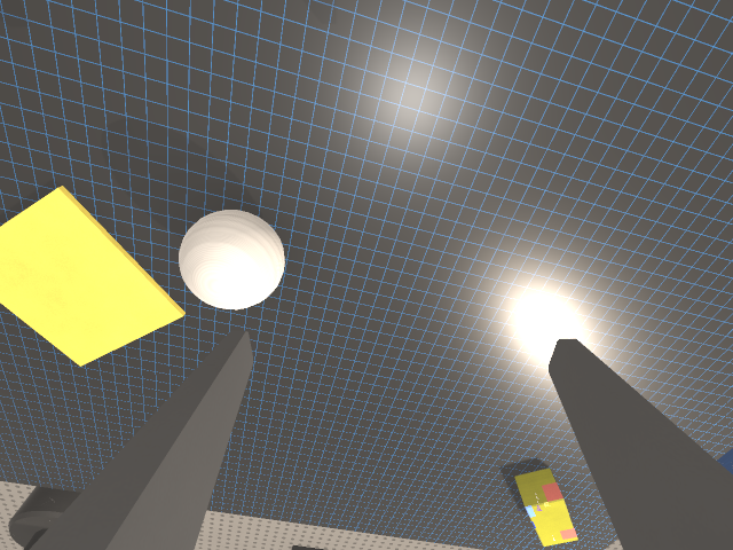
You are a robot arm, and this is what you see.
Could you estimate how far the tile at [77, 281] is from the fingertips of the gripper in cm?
Approximately 19.6 cm
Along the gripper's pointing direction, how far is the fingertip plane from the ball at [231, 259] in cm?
Approximately 4.3 cm
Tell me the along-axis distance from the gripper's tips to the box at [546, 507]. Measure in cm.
Approximately 6.5 cm
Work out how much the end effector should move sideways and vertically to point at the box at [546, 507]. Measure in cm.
Right by 12.6 cm, down by 21.5 cm
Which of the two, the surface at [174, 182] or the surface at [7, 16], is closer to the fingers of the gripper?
The surface at [174, 182]
